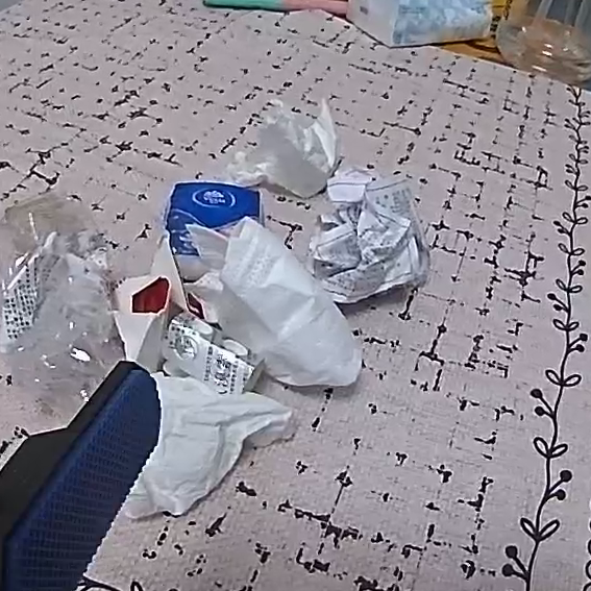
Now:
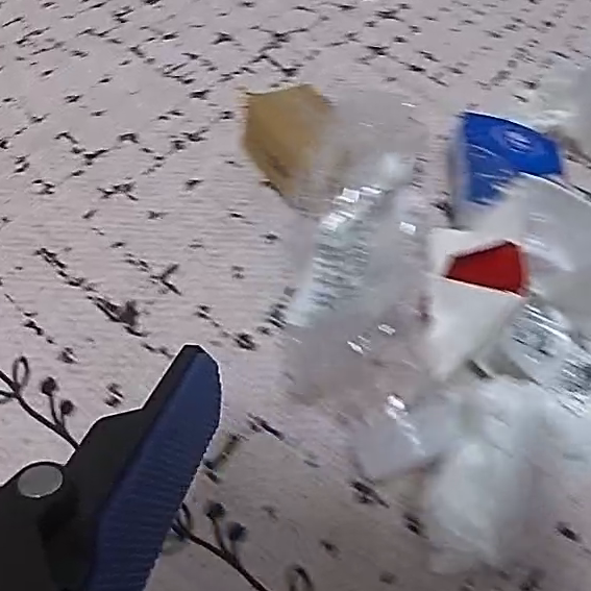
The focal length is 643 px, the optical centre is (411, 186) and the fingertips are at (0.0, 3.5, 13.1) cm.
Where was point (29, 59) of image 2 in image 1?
out of view
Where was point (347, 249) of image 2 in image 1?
[18, 299]
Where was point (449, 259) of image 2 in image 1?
[132, 298]
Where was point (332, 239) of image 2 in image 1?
[10, 294]
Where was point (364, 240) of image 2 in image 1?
[30, 292]
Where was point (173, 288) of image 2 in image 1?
out of view
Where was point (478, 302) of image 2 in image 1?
[139, 323]
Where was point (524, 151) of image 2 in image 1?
[219, 205]
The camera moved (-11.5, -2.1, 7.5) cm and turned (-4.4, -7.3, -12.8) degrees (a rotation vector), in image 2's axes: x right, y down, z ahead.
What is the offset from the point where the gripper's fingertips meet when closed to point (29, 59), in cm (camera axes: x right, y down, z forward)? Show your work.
Same point in image 1: out of view, so can't triangulate
Estimated depth ~ 27.1 cm
Right of the camera ~ -18.8 cm
Down from the camera ~ -6.2 cm
From the fingertips = (right, down, depth) - fingertips = (-18.8, -6.2, 27.1) - (0.0, 3.5, 13.1) = (-18.8, -9.7, 14.0) cm
Between the fingers? no
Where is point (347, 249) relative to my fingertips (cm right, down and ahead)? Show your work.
Same point in image 1: (18, 299)
Lens distortion: too large to triangulate
Estimated depth ~ 16.4 cm
Right of the camera = (x - centre x) * depth / focal length = (347 - 411) * 16.4 / 643 = -1.6 cm
Down from the camera = (y - centre y) * depth / focal length = (249 - 186) * 16.4 / 643 = 1.6 cm
From the fingertips = (right, down, depth) - fingertips = (-1.6, 1.6, 16.4) - (0.0, 3.5, 13.1) = (-1.6, -1.9, 3.3) cm
Between the fingers? no
